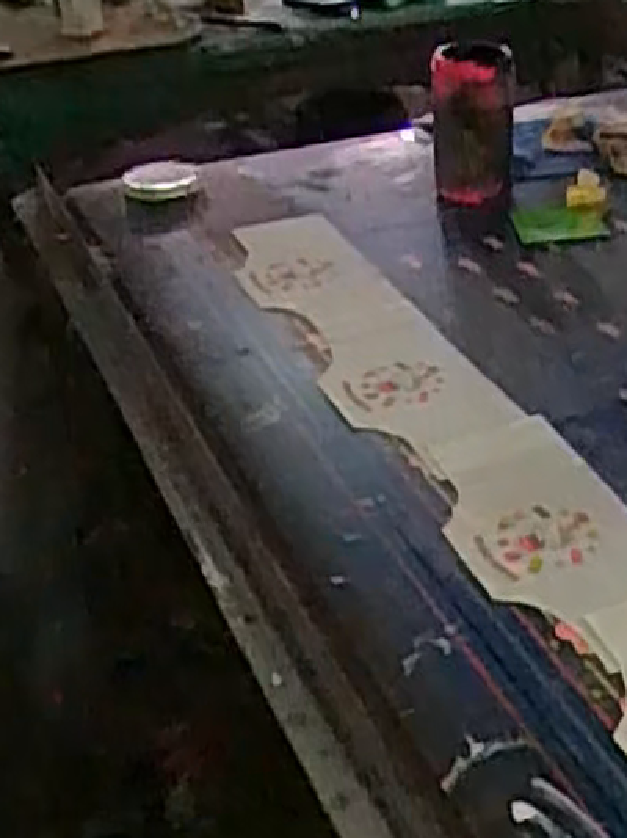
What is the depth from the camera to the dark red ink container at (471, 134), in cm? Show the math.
Opposite edges: (471, 41), (471, 207)
True size across the line of sight: about 19.9 cm
Size in the image = 207 - 41 = 166 px
Focal length: about 1190 px
Depth = focal length * true size / size in the image = 1190 * 19.9 / 166 = 142.7 cm
